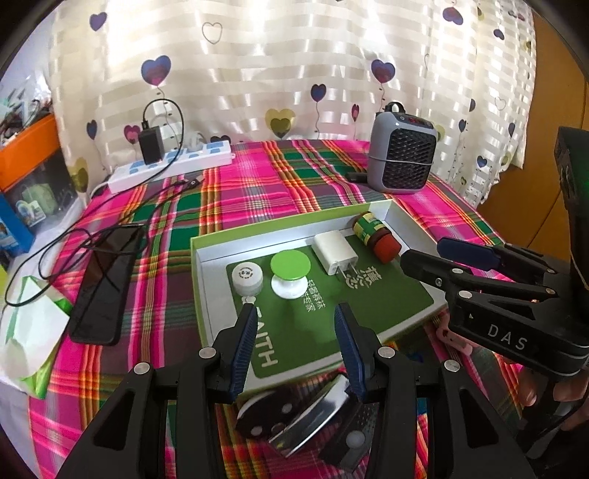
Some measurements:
**Question:** To photograph it on a seamless paper sweep, which of the round green cap seen at (291, 265) or the grey heater seen at (404, 140) would need the longer sheet?
**Answer:** The grey heater

**Question:** After exchanging the two side halves of this picture, would the left half contain the grey heater seen at (404, 140)?
**Answer:** Yes

**Question:** If y coordinates were measured upward from the bottom edge of the photo, which of the round green cap seen at (291, 265) or the grey heater seen at (404, 140) would have the larger y?
**Answer:** The grey heater

**Question:** If the white power strip seen at (215, 153) were moved to the other side of the grey heater seen at (404, 140), which way would it travel in the picture, left or right?
**Answer:** Right

**Question:** Suppose the white power strip seen at (215, 153) and the round green cap seen at (291, 265) traded spots. Would the white power strip seen at (215, 153) then be farther from the camera than the round green cap seen at (291, 265)?
**Answer:** No

**Question:** If a camera held a short fixed distance away must tile images to capture a whole object, which of the round green cap seen at (291, 265) or the grey heater seen at (404, 140) would need more tiles?
**Answer:** The grey heater

